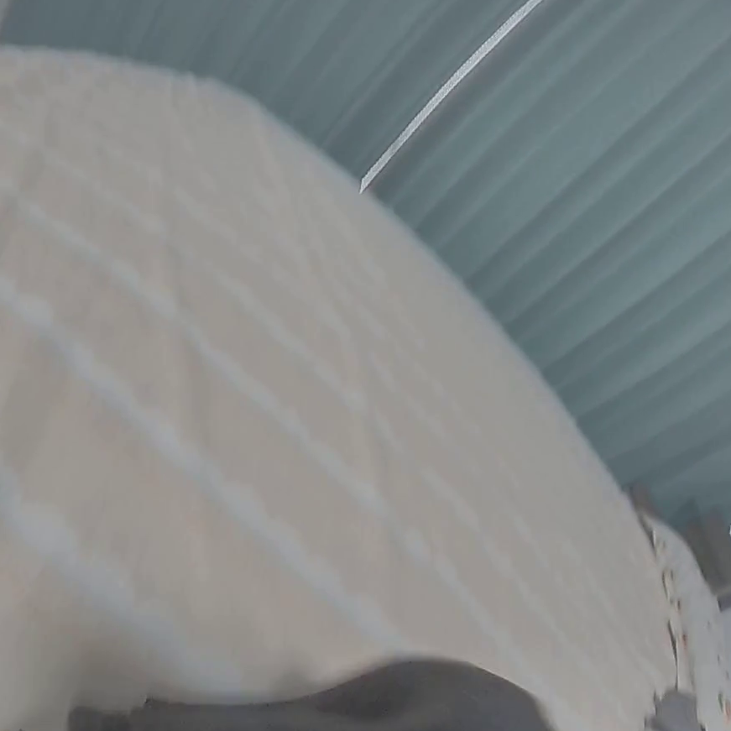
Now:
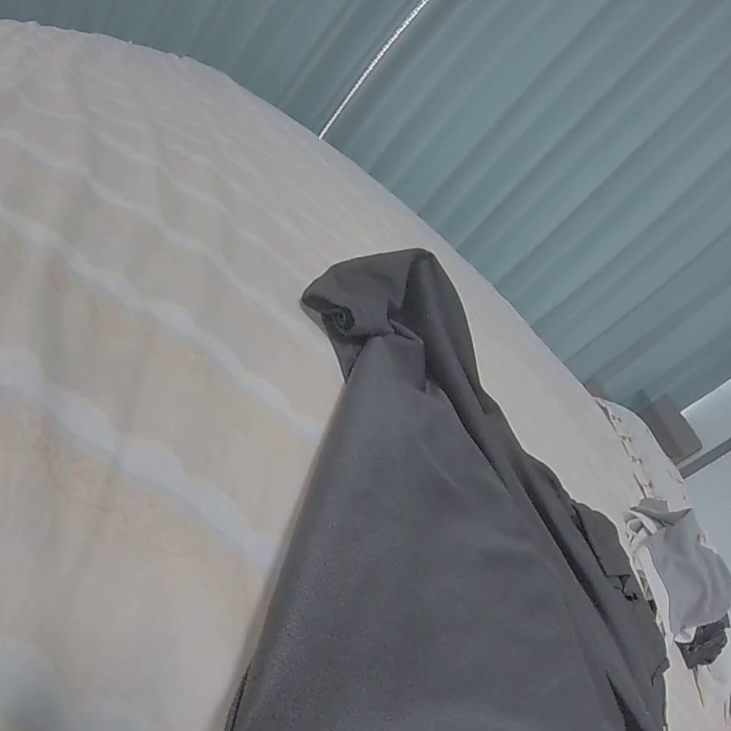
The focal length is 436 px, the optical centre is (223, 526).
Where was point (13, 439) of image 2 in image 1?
out of view
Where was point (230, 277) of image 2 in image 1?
out of view
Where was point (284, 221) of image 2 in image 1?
[159, 432]
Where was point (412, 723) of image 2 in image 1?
out of view
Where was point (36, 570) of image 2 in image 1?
out of view
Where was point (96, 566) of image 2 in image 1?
out of view
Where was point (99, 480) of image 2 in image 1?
out of view
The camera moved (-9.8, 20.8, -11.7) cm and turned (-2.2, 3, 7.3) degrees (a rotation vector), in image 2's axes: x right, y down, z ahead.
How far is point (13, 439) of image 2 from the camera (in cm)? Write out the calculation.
Match in image 1: out of view, so can't triangulate
Estimated depth ≈ 11.9 cm
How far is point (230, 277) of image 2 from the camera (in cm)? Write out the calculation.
Match in image 1: out of view, so can't triangulate
Estimated depth ≈ 22.3 cm
